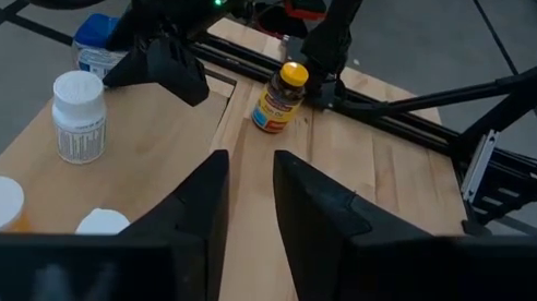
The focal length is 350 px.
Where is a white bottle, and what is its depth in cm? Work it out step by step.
Position in the image: (80, 104)
Edges: (54, 117), (105, 117)
Size in pixels = 105 - 54 = 51 px
Actual size ≈ 4.6 cm
Depth = focal length * actual size / size in pixels = 350 * 4.6 / 51 = 31.6 cm
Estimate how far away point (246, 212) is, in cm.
55.5
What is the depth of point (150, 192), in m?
0.372
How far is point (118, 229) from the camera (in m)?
0.255
